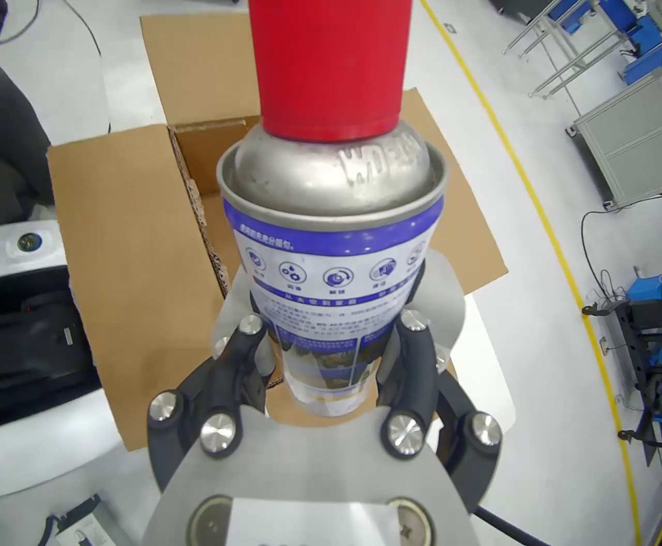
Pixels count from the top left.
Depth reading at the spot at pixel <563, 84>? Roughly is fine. 2.03 m.
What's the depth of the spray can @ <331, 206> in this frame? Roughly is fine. 0.06 m.
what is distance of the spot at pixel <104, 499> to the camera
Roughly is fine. 0.70 m.
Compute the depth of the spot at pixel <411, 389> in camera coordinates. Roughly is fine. 0.07 m.
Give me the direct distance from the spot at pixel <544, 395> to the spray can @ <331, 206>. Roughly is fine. 2.04 m.
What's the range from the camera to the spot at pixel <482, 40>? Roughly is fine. 2.13 m.
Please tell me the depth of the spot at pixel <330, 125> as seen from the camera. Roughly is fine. 0.06 m.
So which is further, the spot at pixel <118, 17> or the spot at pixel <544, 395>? The spot at pixel <544, 395>.
